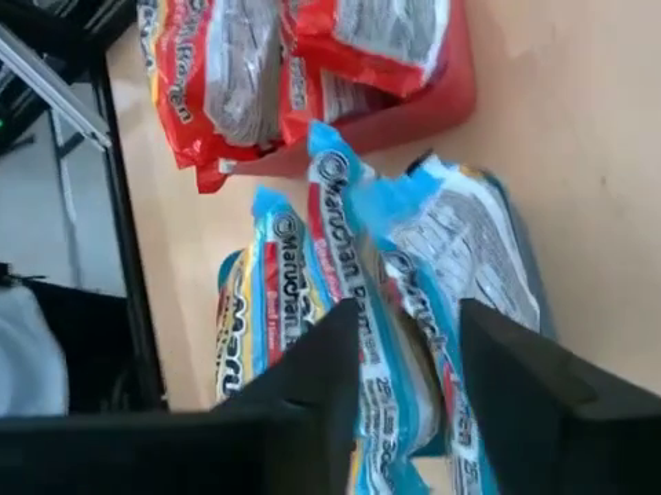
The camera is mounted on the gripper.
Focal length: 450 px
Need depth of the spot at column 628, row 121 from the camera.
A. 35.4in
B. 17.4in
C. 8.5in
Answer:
C
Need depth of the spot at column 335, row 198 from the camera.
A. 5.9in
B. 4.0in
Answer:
A
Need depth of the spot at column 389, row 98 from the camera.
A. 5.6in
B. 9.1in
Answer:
B
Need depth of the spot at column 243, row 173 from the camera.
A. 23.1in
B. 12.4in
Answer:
B
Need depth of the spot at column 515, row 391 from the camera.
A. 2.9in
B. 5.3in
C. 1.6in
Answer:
A
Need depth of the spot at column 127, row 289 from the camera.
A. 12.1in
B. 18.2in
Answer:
B
